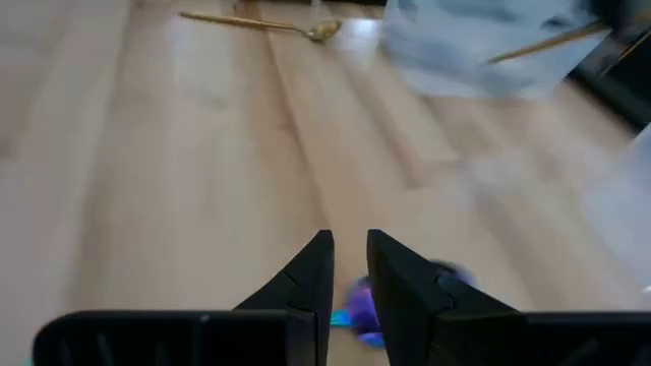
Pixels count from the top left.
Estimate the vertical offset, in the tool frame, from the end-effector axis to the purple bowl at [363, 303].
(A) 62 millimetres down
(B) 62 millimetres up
A

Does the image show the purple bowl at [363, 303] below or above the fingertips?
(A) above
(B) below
B

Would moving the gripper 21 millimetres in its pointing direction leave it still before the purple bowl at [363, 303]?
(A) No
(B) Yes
B

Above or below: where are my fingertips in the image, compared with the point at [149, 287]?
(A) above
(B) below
A

